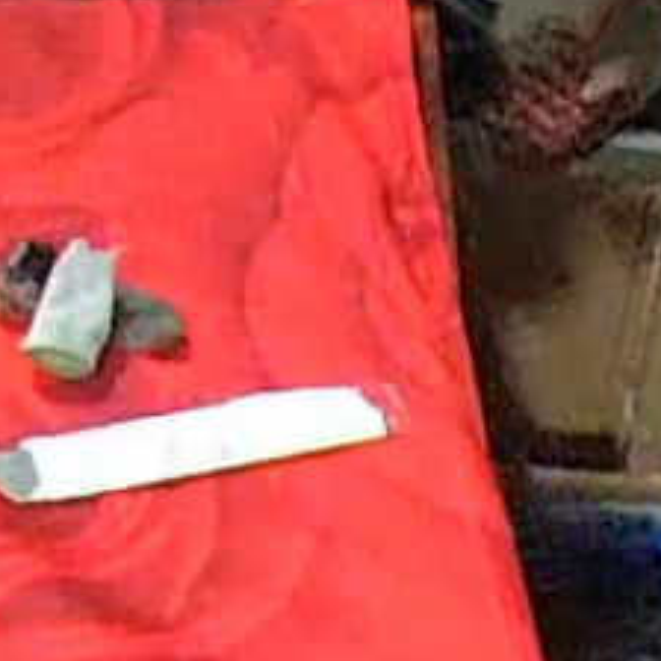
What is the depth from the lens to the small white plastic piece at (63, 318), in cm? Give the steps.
Opposite edges: (104, 248), (52, 376)
True span across the line of sight ≈ 3.6 cm
Span in the image = sqrt((104 - 52)^2 + (376 - 248)^2) = 138 px
Focal length ≈ 1690 px
Depth = focal length * true span / span in the image = 1690 * 3.6 / 138 = 44.1 cm
